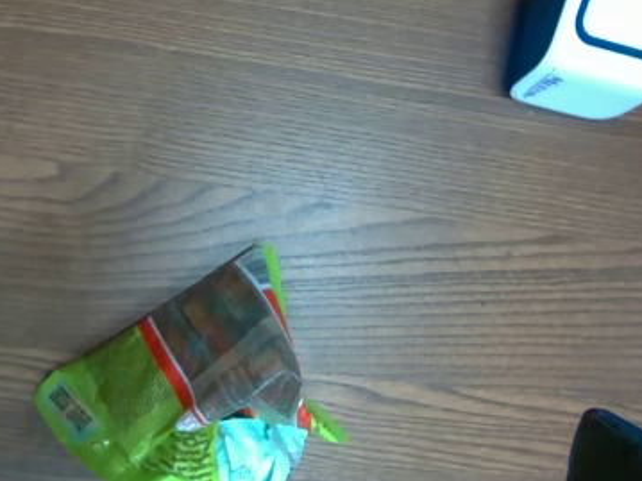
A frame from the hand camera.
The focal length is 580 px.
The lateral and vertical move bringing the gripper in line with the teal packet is 2 mm to the right and 189 mm down.
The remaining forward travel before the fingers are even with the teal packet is 182 mm.
